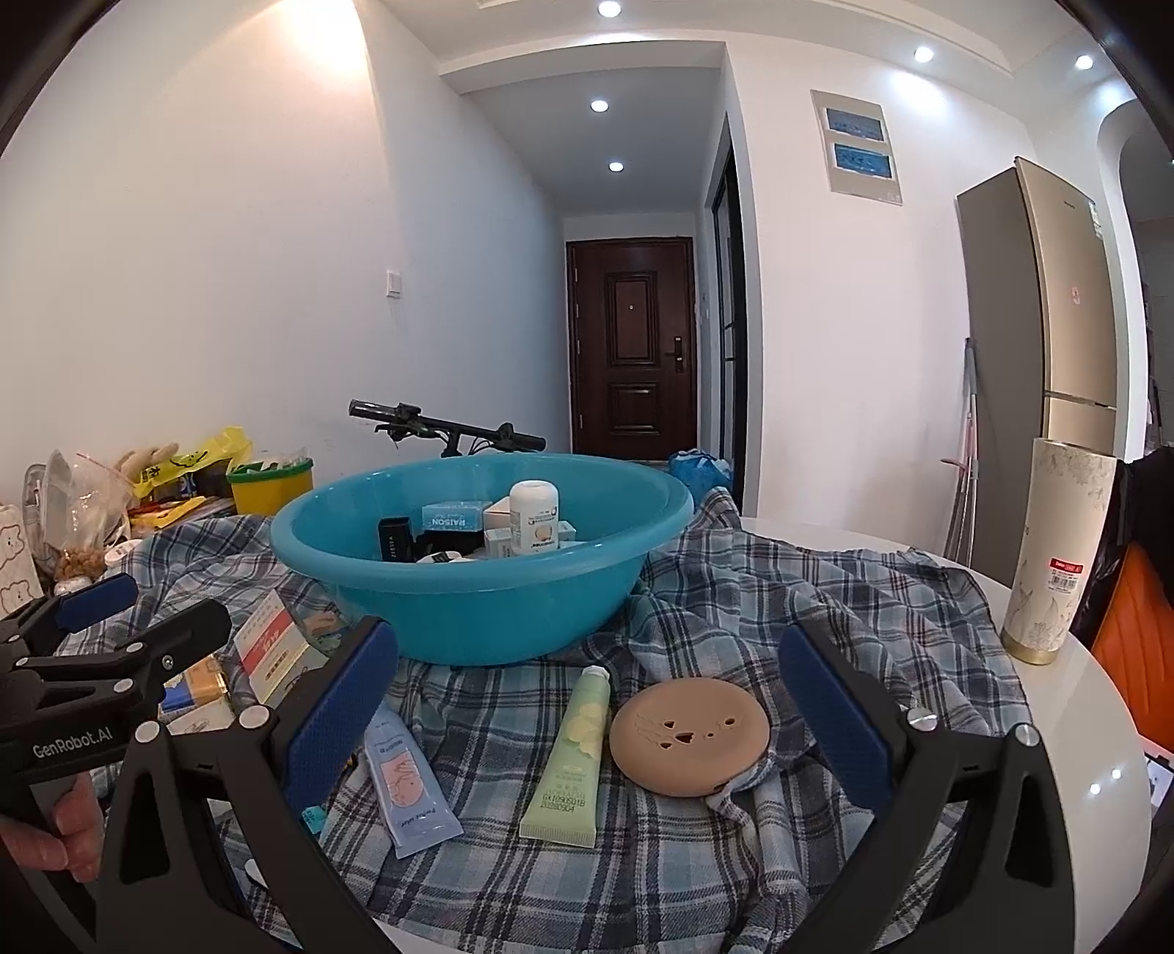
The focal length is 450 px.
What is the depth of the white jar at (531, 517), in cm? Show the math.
Physical span ≈ 3.8 cm
Edge pixels: (510, 518), (558, 516)
Span in the image = sqrt((558 - 510)^2 + (518 - 516)^2) = 48 px
Depth = focal length * physical span / span in the image = 450 * 3.8 / 48 = 35.6 cm
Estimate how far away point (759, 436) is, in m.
1.554
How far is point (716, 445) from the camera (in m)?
3.347
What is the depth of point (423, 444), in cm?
165.7
